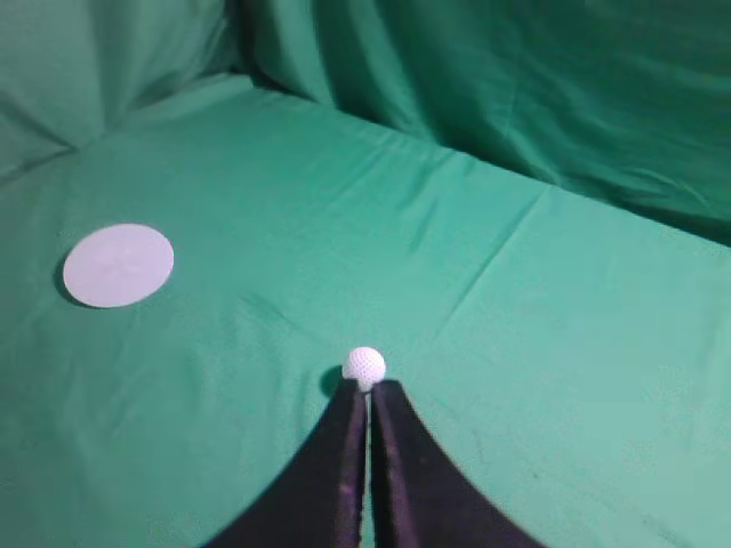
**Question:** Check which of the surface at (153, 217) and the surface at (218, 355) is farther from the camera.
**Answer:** surface at (153, 217)

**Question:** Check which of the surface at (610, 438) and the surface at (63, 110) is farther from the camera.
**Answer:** surface at (63, 110)

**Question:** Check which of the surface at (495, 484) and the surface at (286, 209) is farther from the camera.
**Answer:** surface at (286, 209)

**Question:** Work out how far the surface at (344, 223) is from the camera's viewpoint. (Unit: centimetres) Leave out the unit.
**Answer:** 68.9

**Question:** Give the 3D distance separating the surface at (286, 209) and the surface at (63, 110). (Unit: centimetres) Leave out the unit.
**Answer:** 33.7

